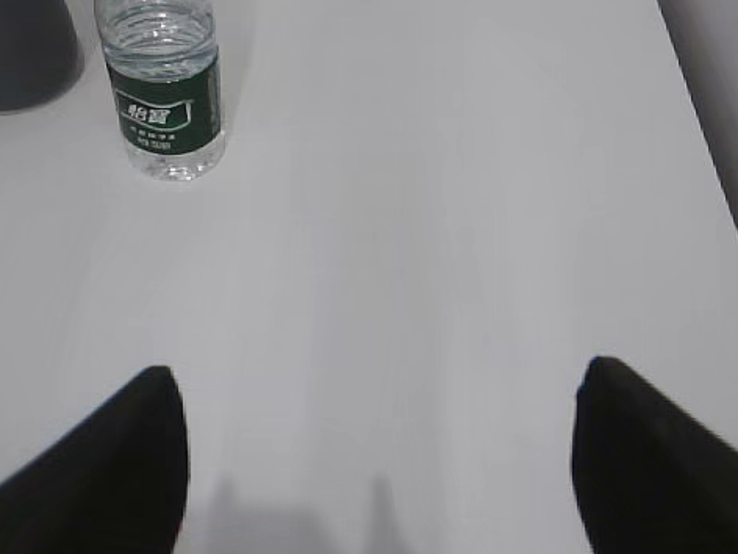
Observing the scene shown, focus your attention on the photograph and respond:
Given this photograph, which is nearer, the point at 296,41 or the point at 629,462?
the point at 629,462

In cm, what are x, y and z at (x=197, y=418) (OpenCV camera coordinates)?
(-8.3, 6.9, 37.8)

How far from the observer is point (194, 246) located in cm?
44.4

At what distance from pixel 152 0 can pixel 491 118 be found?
9.55 inches

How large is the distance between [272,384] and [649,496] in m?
0.310

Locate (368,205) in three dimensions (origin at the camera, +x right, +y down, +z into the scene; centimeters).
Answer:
(0.0, -4.4, 47.2)

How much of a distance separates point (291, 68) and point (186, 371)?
25.6cm

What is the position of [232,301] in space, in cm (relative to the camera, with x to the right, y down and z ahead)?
(-7.5, 1.3, 42.2)

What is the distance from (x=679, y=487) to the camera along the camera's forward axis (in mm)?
86

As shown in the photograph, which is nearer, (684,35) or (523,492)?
(523,492)

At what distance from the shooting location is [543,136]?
522mm

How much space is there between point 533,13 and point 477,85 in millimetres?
112

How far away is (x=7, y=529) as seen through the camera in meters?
0.077

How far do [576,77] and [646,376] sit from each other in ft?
0.843

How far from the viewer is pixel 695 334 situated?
42.5 centimetres

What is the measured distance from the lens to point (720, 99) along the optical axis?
56.7cm

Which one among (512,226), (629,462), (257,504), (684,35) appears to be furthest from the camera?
(684,35)

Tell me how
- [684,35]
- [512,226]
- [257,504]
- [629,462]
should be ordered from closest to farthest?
[629,462] → [257,504] → [512,226] → [684,35]

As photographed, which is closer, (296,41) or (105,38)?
(105,38)

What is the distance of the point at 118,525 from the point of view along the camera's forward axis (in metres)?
0.094

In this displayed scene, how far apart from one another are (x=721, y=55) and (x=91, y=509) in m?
0.597

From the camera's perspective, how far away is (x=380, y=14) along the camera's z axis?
60.1 cm

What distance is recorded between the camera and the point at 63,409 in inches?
14.87
